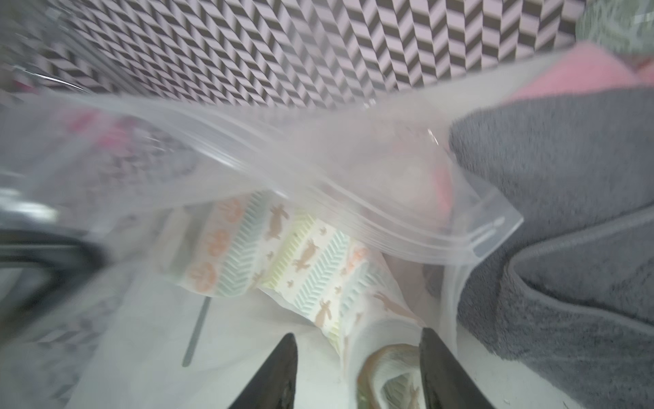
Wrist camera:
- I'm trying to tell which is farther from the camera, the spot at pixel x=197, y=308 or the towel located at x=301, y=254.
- I'd go with the spot at pixel x=197, y=308.
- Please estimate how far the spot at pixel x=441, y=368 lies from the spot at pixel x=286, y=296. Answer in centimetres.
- It comes to 17.7 cm.
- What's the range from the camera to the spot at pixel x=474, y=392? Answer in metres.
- Close to 0.059 m.
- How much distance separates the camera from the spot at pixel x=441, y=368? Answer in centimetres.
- Looks like 7.2 cm.
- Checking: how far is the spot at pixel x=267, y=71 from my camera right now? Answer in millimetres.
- Looks like 481 mm.
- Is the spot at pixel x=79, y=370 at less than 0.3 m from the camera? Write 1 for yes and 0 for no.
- 0
